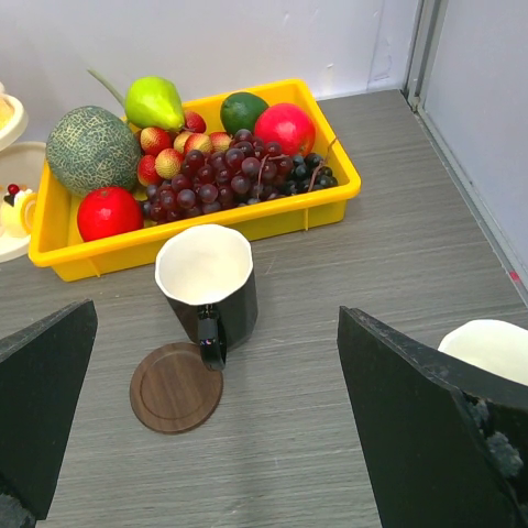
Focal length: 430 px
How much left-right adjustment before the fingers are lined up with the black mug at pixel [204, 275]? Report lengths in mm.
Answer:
13mm to the left.
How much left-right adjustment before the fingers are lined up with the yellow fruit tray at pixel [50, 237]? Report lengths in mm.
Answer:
201mm to the left.
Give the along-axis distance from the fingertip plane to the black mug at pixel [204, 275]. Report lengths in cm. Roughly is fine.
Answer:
About 15cm, forward only.
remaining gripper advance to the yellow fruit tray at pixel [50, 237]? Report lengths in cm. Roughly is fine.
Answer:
The yellow fruit tray at pixel [50, 237] is 27cm ahead.
